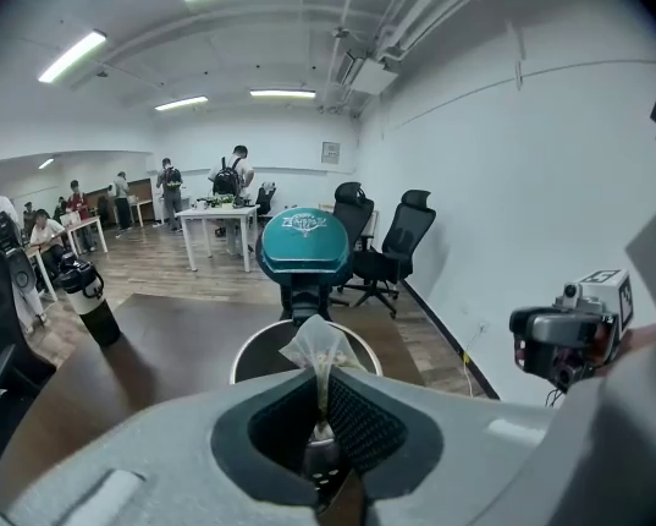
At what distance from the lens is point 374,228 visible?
336.1cm

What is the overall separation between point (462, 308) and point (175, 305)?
72.18 inches

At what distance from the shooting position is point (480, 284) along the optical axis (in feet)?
3.88

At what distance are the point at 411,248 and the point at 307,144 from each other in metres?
4.28

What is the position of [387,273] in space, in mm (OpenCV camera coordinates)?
(522, 87, 1566)

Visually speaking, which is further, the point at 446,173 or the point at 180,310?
the point at 446,173

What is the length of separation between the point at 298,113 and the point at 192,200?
364.6 centimetres

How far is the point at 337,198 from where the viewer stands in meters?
1.49

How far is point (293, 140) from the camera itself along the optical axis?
169.20 inches

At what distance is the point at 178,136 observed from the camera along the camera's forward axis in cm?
359.3

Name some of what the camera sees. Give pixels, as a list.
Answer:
- kettle (262, 348)

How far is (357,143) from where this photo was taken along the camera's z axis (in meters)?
4.55

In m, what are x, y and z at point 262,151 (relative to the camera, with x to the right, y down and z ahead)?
(-1.672, -2.910, 4.249)

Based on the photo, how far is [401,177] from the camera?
2.47 m

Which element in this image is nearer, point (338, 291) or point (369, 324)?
point (369, 324)

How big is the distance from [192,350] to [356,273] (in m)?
1.40

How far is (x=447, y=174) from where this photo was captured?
1567mm

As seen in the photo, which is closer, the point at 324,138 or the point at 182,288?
the point at 182,288
